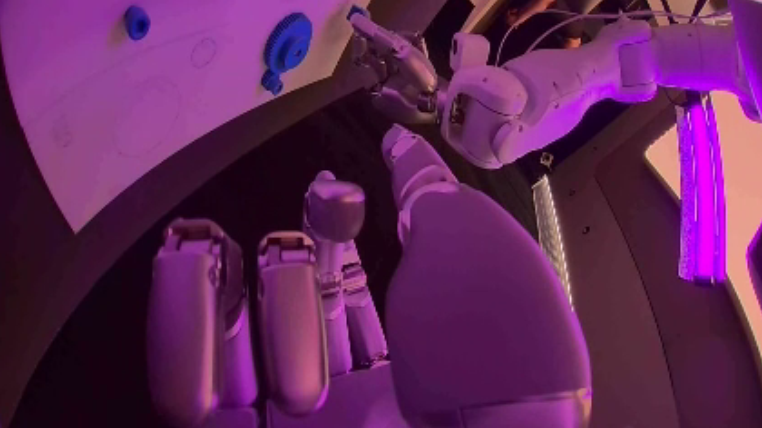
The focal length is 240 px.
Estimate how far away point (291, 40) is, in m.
0.21
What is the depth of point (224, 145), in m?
0.26
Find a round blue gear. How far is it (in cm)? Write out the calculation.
Pixel: (289, 42)
Opposite edges: (274, 72), (302, 15)
Size in pixels = √((302 - 274)² + (72 - 15)²) = 64 px
True size ≈ 5.7 cm
Depth = focal length × true size / size in pixels = 240 × 5.7 / 64 = 21.4 cm
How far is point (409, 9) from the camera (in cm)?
43.6
